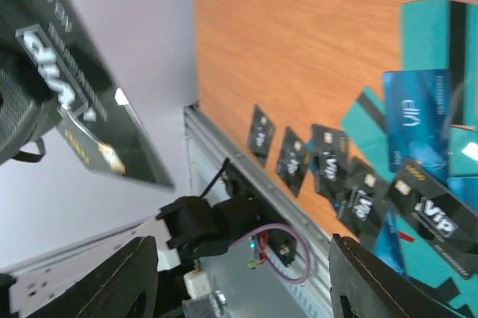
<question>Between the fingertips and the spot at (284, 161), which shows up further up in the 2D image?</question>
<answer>the spot at (284, 161)</answer>
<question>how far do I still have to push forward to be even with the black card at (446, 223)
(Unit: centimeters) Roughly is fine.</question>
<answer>12</answer>
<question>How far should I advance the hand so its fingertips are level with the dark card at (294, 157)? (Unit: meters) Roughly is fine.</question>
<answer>0.29</answer>
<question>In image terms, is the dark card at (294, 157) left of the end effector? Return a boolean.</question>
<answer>false</answer>
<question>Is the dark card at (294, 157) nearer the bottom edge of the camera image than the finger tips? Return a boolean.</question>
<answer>false</answer>
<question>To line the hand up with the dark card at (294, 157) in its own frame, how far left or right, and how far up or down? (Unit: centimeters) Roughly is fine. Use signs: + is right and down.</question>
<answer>(6, 13)</answer>
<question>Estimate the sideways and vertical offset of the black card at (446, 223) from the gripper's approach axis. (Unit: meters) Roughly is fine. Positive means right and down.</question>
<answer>(0.15, 0.09)</answer>
